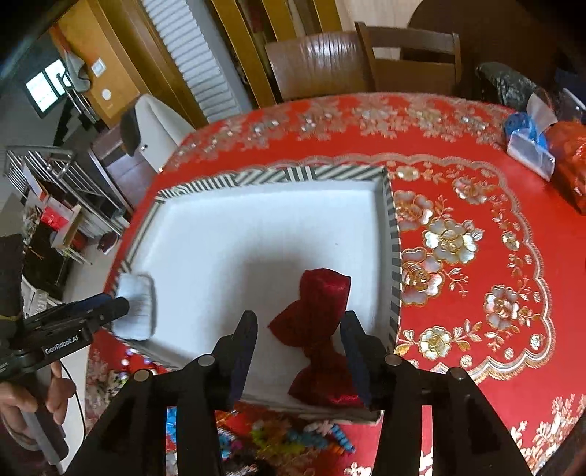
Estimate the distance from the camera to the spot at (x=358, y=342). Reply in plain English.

I'd say 9.1 centimeters.

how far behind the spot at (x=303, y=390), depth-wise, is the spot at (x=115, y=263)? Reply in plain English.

That's about 16.8 centimeters.

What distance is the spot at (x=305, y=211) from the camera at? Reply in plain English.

Approximately 24.5 centimeters.

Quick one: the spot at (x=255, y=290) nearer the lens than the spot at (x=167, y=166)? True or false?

true

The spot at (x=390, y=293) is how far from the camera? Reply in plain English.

About 16.2 centimeters.

